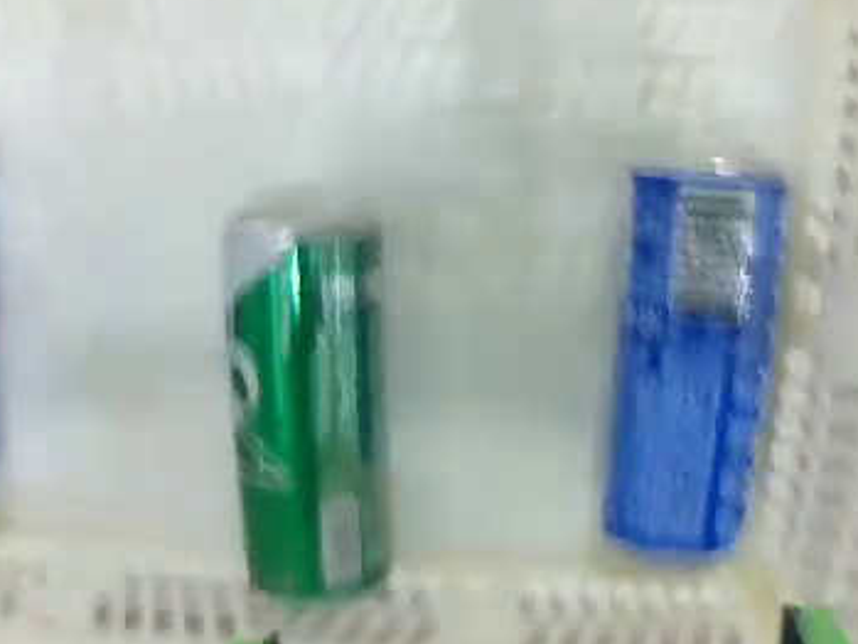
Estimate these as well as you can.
Operator: Would a leftward swipe starting at the green can at pixel 308,362, as seen by the camera, head toward the blue can at pixel 701,313?
Robot: No.
Operator: Always grabbing the rightmost remaining item in view, which of the blue can at pixel 701,313 or the green can at pixel 308,362 gets picked second?
Robot: The green can.
